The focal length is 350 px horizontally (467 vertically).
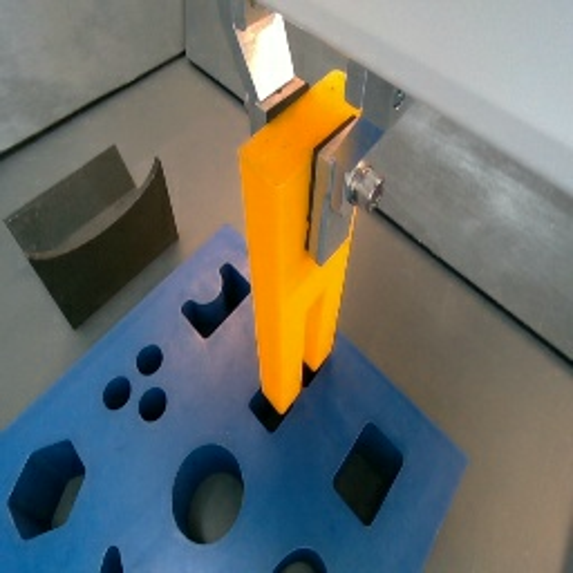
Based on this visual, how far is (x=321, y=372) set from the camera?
0.801 feet

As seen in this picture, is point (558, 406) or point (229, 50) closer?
point (558, 406)

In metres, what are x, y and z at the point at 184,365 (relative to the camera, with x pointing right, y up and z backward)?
(-0.067, -0.040, -0.245)

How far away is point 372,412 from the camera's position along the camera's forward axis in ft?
0.759

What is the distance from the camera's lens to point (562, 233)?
0.993ft

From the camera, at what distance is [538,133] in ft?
0.192

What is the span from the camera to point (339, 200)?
114mm

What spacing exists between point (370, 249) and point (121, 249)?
23.9 centimetres

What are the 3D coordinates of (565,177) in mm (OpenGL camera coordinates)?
(49, 14, -59)

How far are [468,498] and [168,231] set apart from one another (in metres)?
0.310

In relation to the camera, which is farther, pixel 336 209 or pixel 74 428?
pixel 74 428

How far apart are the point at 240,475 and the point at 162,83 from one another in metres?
0.432

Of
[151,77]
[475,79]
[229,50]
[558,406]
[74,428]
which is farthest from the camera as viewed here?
[151,77]

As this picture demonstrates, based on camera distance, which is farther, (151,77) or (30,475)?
(151,77)

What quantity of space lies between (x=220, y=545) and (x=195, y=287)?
13.9 cm

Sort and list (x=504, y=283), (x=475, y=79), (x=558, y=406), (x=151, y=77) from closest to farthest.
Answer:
1. (x=475, y=79)
2. (x=558, y=406)
3. (x=504, y=283)
4. (x=151, y=77)

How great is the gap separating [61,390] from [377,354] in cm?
24.3

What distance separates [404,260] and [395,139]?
9.9cm

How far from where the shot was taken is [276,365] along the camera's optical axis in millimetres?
187

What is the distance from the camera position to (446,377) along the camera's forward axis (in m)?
0.297

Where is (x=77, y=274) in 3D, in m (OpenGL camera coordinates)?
(-0.168, 0.009, -0.289)

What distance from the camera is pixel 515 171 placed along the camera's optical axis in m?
0.319

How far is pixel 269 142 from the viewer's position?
11.8 centimetres
